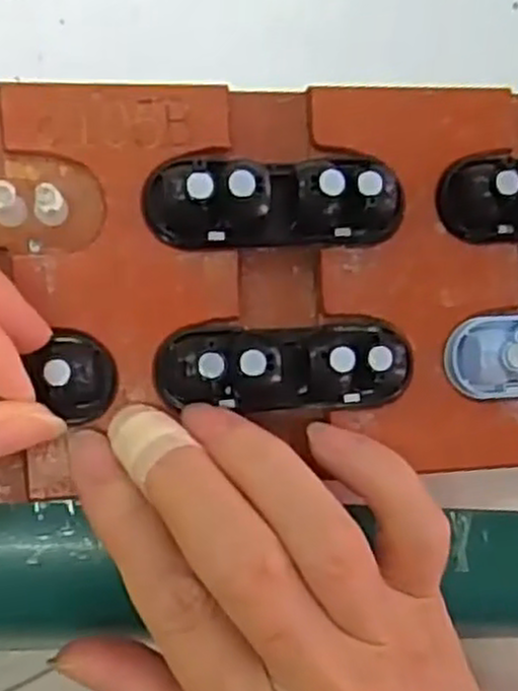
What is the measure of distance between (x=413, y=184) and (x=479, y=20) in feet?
0.21

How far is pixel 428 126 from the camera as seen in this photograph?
21.0 cm

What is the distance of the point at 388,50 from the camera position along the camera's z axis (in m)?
0.23

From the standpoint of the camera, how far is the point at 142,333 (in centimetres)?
19.3

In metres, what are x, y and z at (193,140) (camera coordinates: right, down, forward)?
(-0.016, -0.048, 0.201)

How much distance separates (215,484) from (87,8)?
134 millimetres

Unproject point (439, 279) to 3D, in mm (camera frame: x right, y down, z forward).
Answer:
(47, -16, 206)

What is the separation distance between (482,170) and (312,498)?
0.09 m

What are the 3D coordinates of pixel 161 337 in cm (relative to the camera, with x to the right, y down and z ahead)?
(-2.4, -0.1, 19.4)

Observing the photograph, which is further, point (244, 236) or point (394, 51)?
point (394, 51)

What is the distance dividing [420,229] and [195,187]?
0.197 ft

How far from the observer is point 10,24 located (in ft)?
0.71

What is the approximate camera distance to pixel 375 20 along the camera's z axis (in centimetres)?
23.0

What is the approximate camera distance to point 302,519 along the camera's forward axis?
0.16 m

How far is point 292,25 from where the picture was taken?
22.8 cm

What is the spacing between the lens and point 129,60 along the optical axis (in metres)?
0.22

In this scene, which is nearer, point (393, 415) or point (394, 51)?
point (393, 415)

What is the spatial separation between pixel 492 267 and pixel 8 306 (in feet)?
0.40

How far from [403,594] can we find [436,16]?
0.526 ft

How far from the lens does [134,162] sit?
198 millimetres
